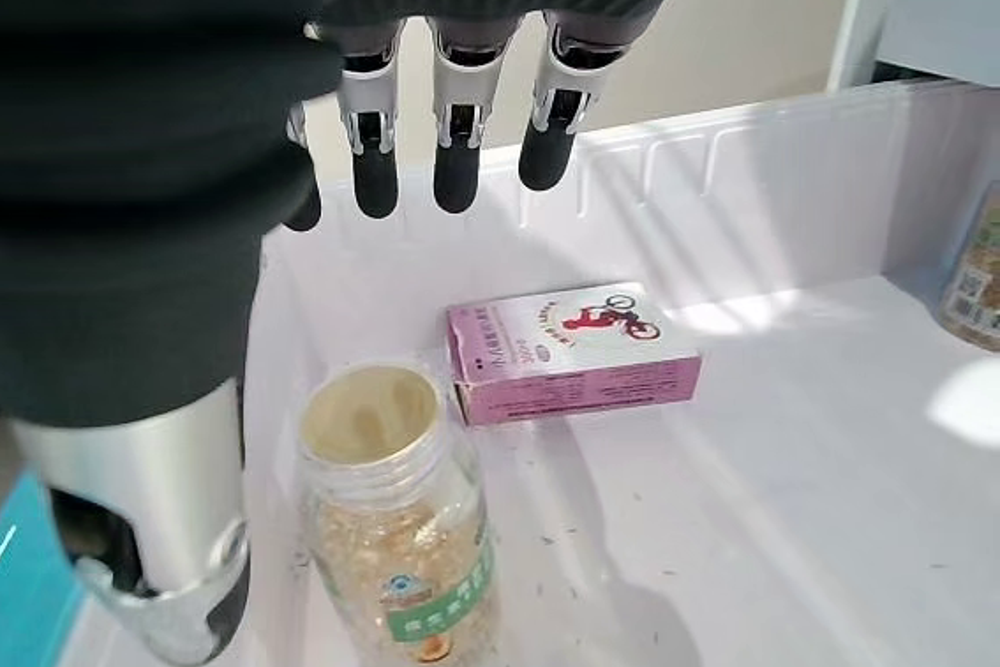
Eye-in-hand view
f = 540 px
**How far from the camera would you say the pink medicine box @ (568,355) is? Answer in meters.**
0.257 meters, roughly.

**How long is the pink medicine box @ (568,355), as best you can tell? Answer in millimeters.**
It measures roughly 111 millimeters.

